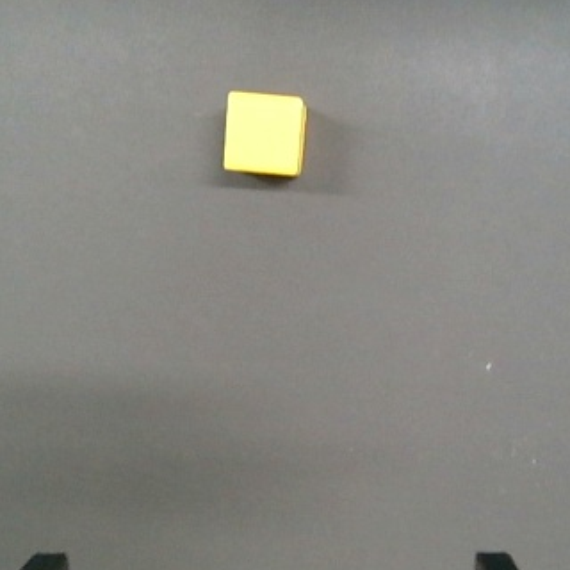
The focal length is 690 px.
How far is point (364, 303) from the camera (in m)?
0.524
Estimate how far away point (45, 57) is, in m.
0.500
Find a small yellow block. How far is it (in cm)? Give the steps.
Position in the image: (266, 127)
Edges: (261, 174), (268, 94)
Span in pixels = sqrt((268 - 261)^2 + (174 - 94)^2) = 80 px
True span ≈ 5.1 cm
Depth = focal length * true span / span in pixels = 690 * 5.1 / 80 = 44.0 cm
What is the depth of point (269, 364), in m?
0.537
